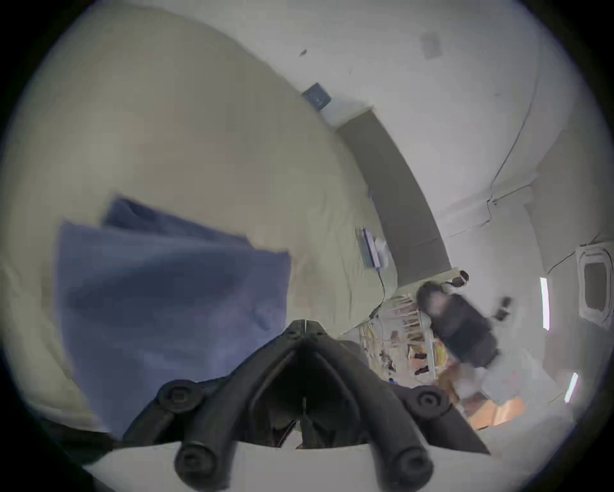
| the surface at x=407, y=219 camera range (centimeters) | 80.2 |
| the surface at x=330, y=146 depth estimate (centimeters) | 72.3 |
| farthest of the surface at x=338, y=123 and the blue shirt at x=165, y=292 | surface at x=338, y=123 |
| sensor-to-surface at x=336, y=331 distance (centimeters) | 33.3 |
| the surface at x=190, y=306 distance to camera (centimeters) | 13.9 |
| sensor-to-surface at x=243, y=308 distance (centimeters) | 18.7 |
| camera depth of the surface at x=263, y=254 (centimeters) | 23.9 |
